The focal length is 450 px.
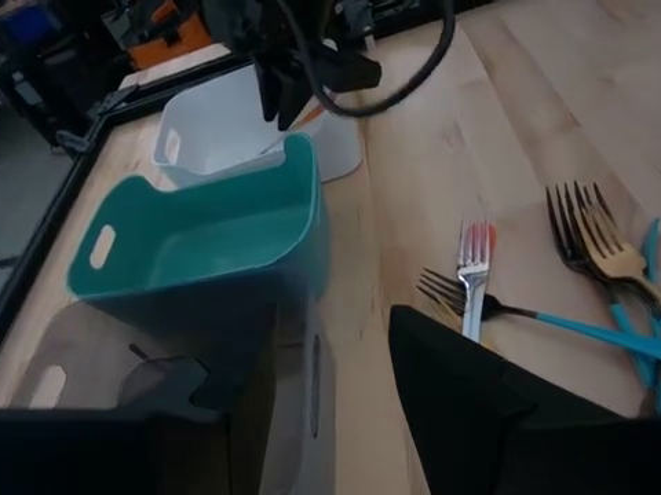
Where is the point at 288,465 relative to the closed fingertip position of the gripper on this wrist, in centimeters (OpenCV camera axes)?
(-2.9, 11.6, 16.5)

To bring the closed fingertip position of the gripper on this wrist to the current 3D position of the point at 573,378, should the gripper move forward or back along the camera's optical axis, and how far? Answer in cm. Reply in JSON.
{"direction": "forward", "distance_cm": 15.4}

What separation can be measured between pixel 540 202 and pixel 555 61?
20.2cm

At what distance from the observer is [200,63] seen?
0.70 m

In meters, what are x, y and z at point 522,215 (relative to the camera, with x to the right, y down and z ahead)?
(0.146, -0.025, 0.351)

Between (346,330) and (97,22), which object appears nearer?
(346,330)

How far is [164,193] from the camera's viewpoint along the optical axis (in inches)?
16.48

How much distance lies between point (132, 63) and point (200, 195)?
2.81 meters

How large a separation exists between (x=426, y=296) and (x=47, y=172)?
10.293 feet

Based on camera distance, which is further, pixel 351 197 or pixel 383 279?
pixel 351 197

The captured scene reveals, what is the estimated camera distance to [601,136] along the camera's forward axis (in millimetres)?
381

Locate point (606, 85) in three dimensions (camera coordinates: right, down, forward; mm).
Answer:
(250, -147, 420)

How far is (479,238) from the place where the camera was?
0.34 meters

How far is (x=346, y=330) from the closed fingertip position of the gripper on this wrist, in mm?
222

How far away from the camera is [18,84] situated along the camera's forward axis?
9.107 feet

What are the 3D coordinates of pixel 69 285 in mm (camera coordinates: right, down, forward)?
(-198, 29, 324)

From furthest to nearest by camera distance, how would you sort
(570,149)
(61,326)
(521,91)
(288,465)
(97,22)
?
(97,22), (521,91), (570,149), (61,326), (288,465)

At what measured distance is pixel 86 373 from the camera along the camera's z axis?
0.32m

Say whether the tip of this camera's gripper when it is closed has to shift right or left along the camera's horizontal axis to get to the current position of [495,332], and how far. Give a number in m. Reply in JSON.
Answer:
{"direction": "right", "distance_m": 0.103}

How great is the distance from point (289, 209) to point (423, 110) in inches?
7.17

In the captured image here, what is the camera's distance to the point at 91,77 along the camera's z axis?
2.75 m

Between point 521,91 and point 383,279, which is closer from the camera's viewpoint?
point 383,279

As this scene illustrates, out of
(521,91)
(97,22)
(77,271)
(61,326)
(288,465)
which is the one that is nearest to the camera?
(288,465)

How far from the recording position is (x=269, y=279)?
0.29 meters

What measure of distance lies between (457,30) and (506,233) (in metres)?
0.34

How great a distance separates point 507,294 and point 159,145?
358 millimetres

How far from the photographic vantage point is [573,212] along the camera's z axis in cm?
30.3
